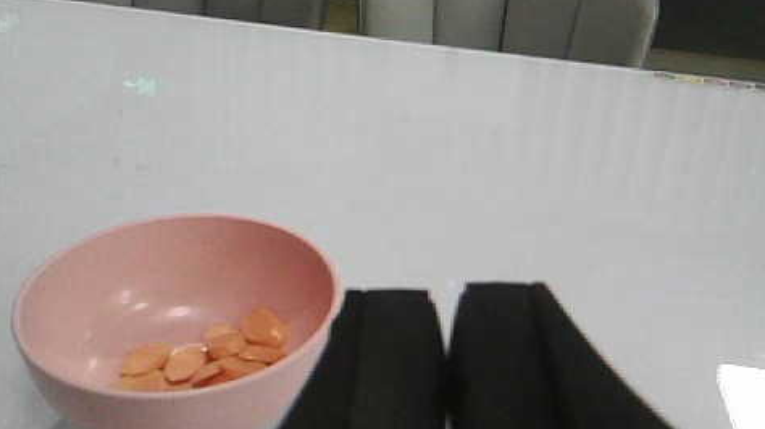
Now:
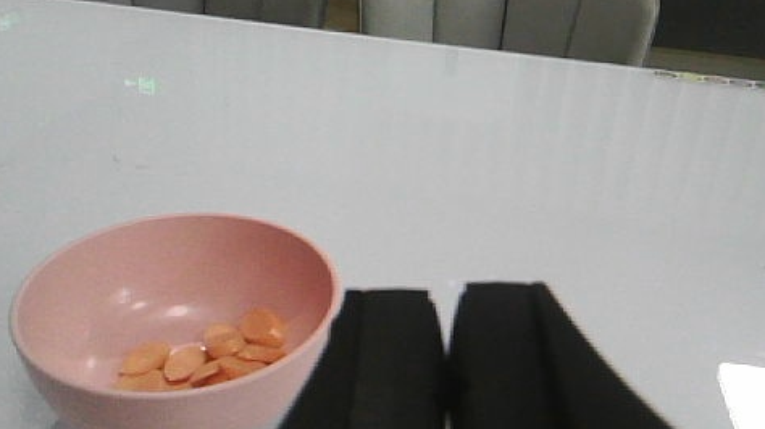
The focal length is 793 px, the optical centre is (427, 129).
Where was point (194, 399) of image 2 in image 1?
[195, 399]
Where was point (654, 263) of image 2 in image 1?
[654, 264]
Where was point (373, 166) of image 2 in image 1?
[373, 168]
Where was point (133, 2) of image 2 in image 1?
[133, 3]
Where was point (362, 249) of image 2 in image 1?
[362, 250]
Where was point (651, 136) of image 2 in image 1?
[651, 137]
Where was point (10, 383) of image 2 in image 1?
[11, 383]
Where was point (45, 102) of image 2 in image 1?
[46, 103]
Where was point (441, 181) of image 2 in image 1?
[441, 182]
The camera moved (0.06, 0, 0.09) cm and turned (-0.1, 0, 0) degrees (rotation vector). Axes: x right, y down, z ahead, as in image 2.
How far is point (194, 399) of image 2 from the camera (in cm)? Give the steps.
Match in image 1: (195, 399)
Lens distortion: small
With the camera's turn undone = (195, 399) rotated by (0.1, 0, 0) degrees = (195, 397)
Shift in y = 397 - 399 = -2 px, too small to triangulate
Estimated depth ≈ 29.7 cm
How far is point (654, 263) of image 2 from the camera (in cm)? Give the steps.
Match in image 1: (654, 264)
Lens distortion: small
With the camera's turn undone = (654, 264) rotated by (0.1, 0, 0) degrees = (654, 263)
Shift in x = 654 - 654 = 0 px, too small to triangulate
Estimated depth ≈ 51.8 cm
